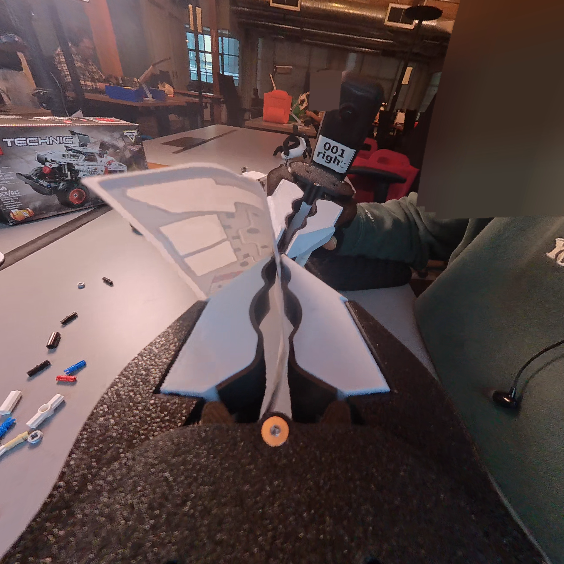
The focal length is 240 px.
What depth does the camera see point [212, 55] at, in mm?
Its depth is about 4454 mm.
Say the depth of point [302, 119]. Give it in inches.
121.1 in.
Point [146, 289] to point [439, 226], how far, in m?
That's roughly 0.432 m.
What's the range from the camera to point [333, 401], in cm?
Point [333, 401] sits about 6.5 cm away.
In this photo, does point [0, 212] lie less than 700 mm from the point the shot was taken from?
yep
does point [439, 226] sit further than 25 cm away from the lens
yep
